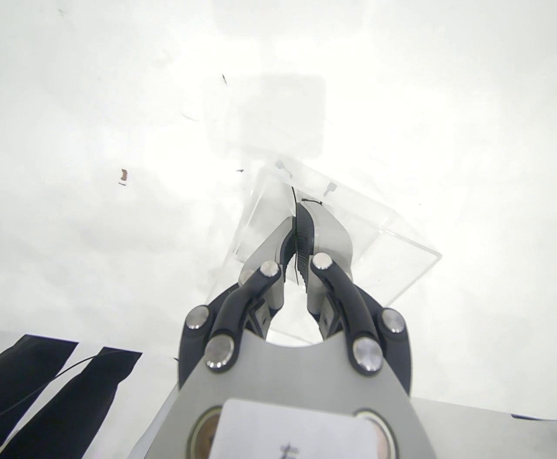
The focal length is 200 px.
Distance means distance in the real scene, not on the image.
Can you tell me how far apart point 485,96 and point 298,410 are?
14.7cm

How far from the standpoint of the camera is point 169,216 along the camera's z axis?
0.443 ft

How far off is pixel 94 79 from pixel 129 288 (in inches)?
6.16

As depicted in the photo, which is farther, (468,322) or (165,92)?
(468,322)

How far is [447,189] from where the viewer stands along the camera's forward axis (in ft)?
0.379

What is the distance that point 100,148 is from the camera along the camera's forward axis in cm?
11.6

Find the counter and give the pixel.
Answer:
[109, 109]

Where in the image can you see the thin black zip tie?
[296,275]

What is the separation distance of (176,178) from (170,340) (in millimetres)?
181

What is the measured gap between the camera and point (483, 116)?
0.098 metres

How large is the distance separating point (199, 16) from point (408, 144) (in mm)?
119

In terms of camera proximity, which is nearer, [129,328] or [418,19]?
[418,19]

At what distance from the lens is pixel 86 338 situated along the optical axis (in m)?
0.207

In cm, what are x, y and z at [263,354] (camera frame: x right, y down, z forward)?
(-0.9, 4.2, 5.8)

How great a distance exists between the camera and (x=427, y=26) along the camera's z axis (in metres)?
0.085

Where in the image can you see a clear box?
[383, 244]

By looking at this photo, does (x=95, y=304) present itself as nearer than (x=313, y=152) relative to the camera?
No

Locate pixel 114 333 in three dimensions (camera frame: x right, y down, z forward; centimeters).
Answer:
(-18.7, 12.3, 20.0)

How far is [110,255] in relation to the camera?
153 mm

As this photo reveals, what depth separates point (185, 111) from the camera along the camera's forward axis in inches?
4.13
